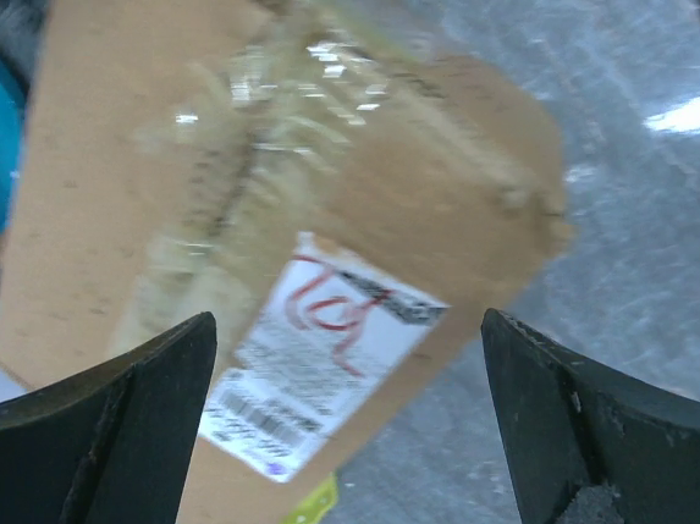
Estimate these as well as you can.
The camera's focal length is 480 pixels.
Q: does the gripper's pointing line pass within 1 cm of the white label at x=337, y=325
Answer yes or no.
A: no
